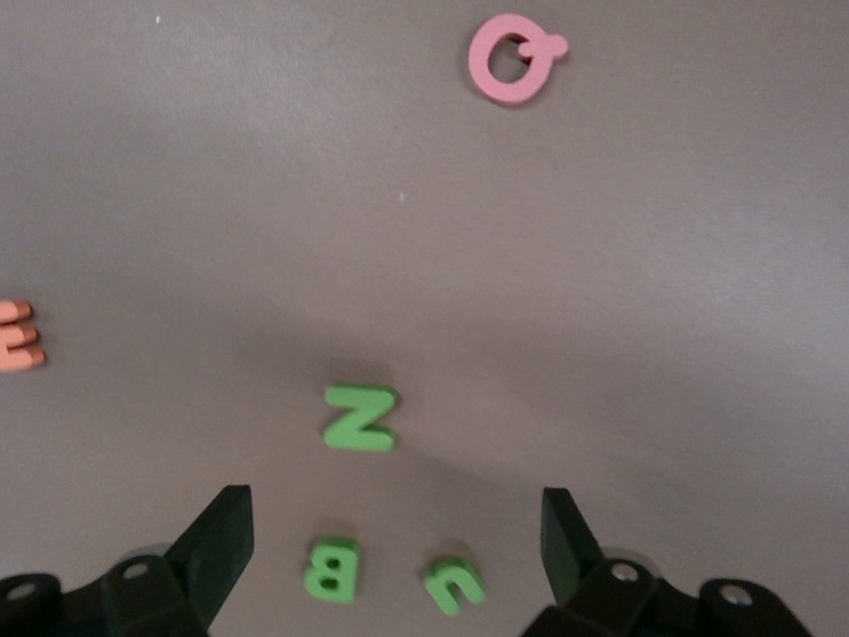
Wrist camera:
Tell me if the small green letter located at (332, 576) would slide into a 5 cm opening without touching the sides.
yes
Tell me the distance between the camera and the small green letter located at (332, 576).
about 25.5 cm
